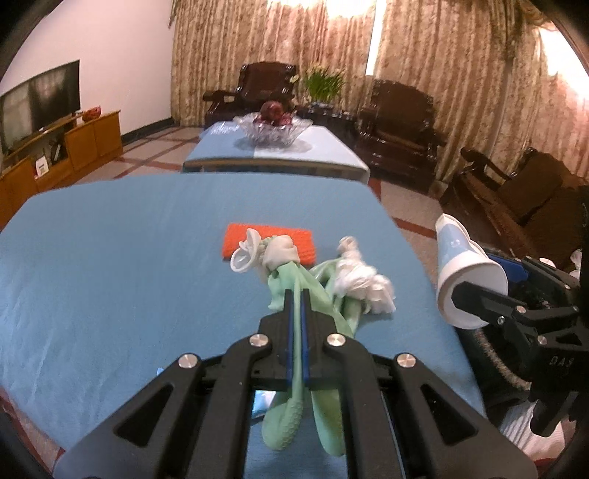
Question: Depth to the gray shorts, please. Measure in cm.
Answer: No gray shorts in view, so I can't say.

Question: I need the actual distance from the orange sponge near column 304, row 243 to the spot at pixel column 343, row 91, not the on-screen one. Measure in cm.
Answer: 265.3 cm.

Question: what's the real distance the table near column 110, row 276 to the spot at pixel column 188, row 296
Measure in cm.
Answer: 14.0 cm.

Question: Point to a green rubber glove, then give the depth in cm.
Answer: column 291, row 416, 7.3 cm

